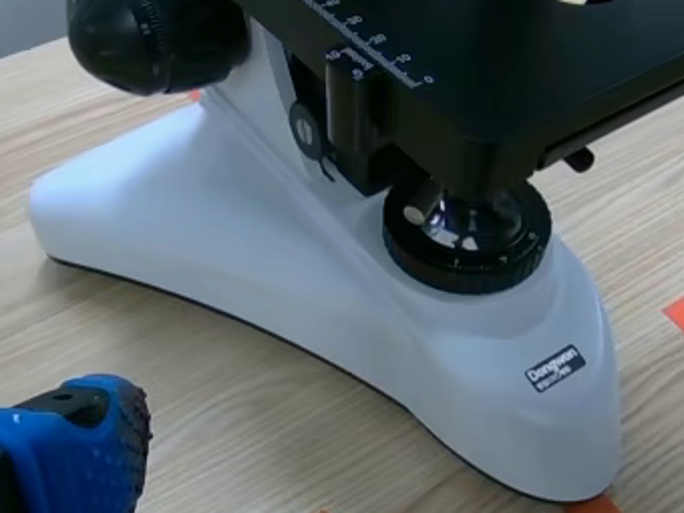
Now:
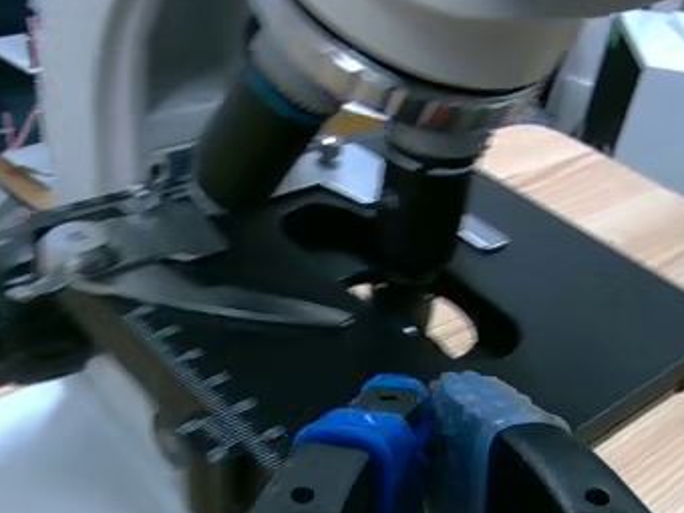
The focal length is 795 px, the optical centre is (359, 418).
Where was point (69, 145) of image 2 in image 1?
out of view
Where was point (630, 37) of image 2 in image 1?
out of view
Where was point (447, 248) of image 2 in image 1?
out of view
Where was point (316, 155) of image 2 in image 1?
out of view
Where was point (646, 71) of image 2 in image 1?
out of view
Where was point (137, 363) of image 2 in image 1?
[283, 17]
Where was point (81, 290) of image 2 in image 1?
out of view
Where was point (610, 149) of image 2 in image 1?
out of view
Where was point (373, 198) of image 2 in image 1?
out of view
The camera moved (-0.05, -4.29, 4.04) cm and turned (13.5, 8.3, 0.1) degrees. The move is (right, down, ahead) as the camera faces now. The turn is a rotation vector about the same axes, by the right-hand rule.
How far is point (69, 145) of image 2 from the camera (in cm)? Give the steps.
Same point in image 1: out of view, so can't triangulate
Depth ≈ 24.9 cm
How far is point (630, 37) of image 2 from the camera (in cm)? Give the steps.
Same point in image 1: out of view, so can't triangulate
Depth ≈ 178.5 cm
